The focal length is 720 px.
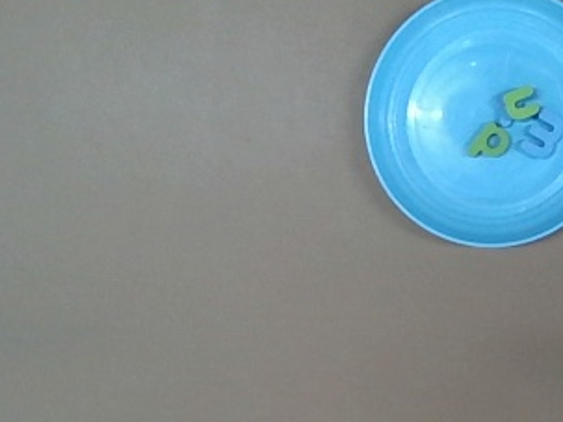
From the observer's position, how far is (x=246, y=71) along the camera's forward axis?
617mm

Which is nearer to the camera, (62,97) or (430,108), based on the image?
(430,108)

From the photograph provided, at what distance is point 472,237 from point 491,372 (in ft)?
0.397

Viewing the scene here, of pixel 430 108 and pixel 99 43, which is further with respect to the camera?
pixel 99 43

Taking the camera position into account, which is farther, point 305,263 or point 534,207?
point 305,263

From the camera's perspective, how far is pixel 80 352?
0.675 m

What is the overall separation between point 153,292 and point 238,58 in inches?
8.41

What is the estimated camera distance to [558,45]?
53.9cm

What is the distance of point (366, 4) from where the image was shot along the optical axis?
1.928ft

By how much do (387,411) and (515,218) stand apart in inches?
7.91

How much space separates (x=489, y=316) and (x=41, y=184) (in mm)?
402

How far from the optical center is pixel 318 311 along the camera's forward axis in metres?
0.617

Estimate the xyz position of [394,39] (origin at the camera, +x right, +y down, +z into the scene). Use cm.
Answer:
(8.9, -13.1, 56.2)

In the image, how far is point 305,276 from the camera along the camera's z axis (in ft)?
2.026

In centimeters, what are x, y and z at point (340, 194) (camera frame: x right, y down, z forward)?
(5.1, -1.3, 60.4)

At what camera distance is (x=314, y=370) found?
2.042 feet

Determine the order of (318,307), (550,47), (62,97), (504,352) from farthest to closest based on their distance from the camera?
1. (62,97)
2. (318,307)
3. (504,352)
4. (550,47)

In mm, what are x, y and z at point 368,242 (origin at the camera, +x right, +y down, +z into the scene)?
(74, 27, 601)

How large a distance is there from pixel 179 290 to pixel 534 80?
34.6 cm

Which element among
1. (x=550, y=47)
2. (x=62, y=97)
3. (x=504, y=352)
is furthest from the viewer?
(x=62, y=97)

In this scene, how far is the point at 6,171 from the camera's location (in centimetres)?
67.7

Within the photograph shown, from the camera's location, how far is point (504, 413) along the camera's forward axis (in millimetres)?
583

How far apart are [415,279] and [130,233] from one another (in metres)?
0.249
